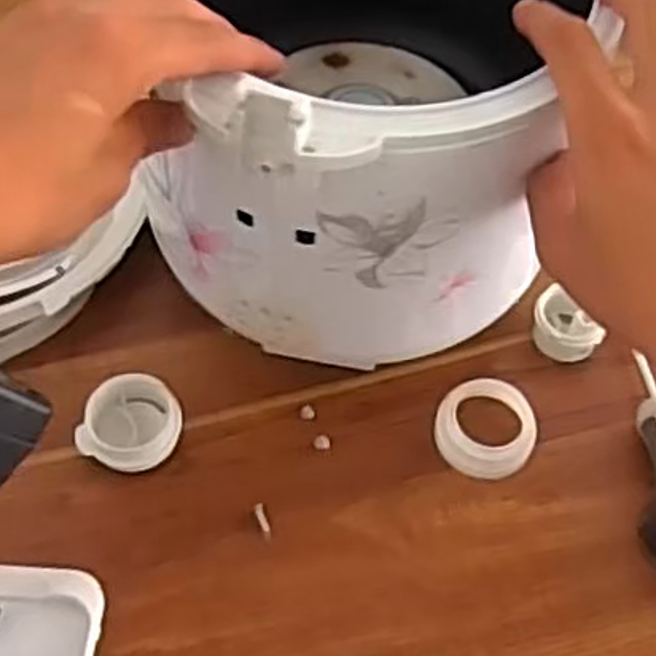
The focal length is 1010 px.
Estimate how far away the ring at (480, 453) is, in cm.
46.1
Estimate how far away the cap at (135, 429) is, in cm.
44.9
